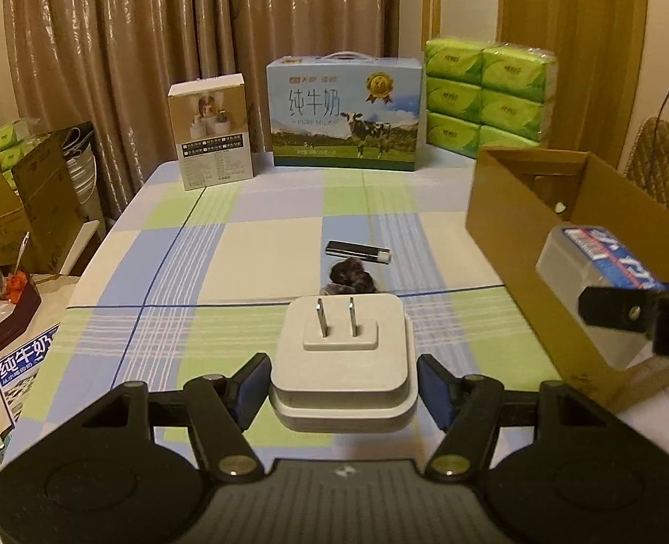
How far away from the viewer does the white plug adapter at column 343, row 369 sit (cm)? Close to 13.4 centimeters.
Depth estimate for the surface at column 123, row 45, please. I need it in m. Approximately 1.096 meters.
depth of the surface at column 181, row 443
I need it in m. That's 0.260 meters.
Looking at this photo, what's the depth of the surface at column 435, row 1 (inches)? Its depth is about 32.4 inches.
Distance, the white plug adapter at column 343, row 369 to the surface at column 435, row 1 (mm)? It comes to 1115 millimeters.
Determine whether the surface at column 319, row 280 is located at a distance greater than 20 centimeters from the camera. Yes
